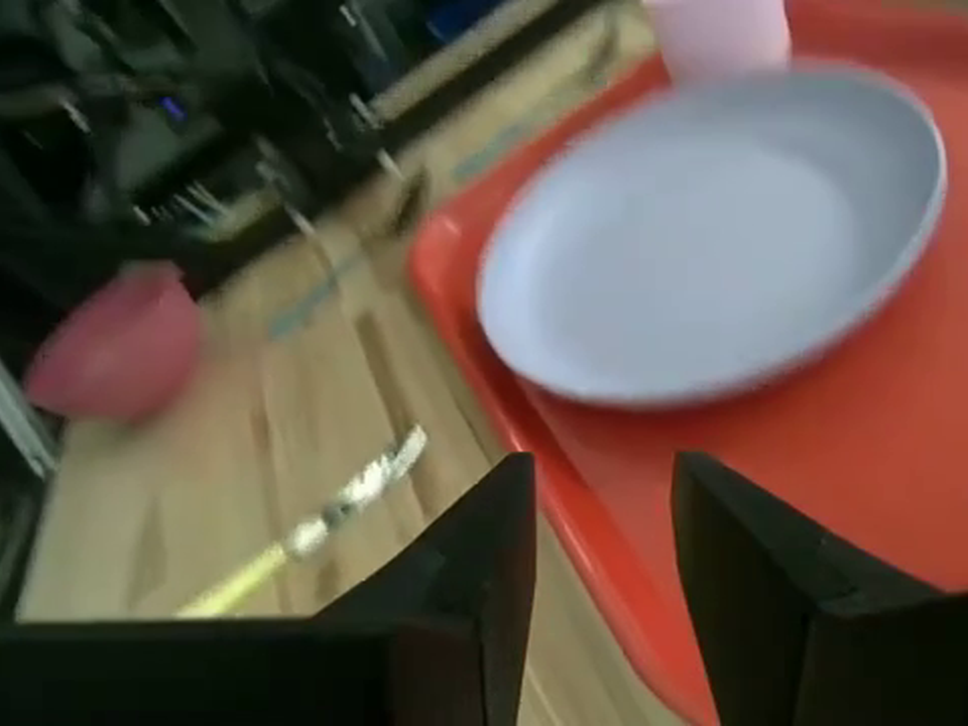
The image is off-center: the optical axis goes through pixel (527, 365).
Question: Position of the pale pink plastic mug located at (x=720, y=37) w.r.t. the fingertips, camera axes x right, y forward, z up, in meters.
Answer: (0.107, 0.307, 0.227)

